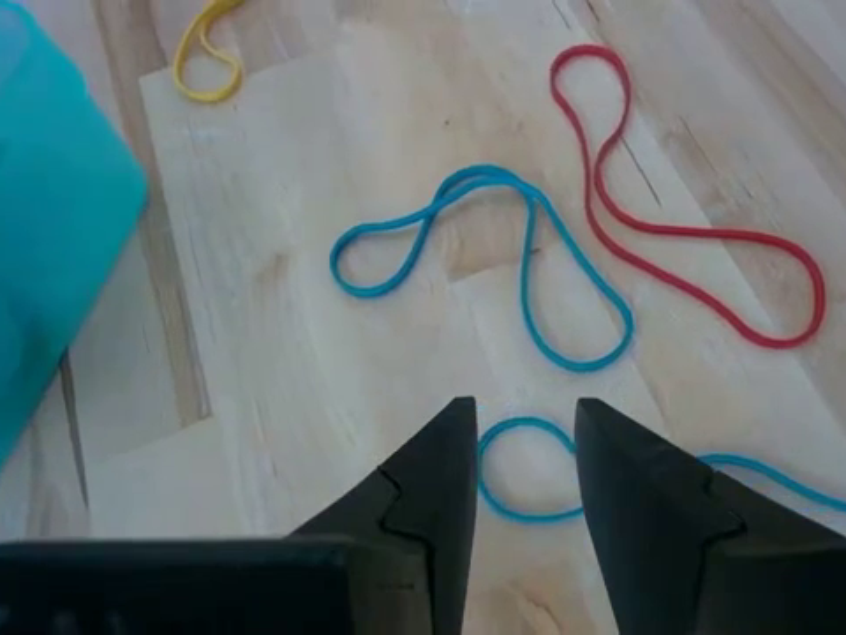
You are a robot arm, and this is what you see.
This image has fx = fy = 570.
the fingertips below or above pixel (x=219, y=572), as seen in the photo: above
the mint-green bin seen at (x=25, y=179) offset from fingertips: 0.140 metres left, 0.039 metres up, 0.069 metres forward
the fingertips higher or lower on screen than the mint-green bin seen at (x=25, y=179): lower
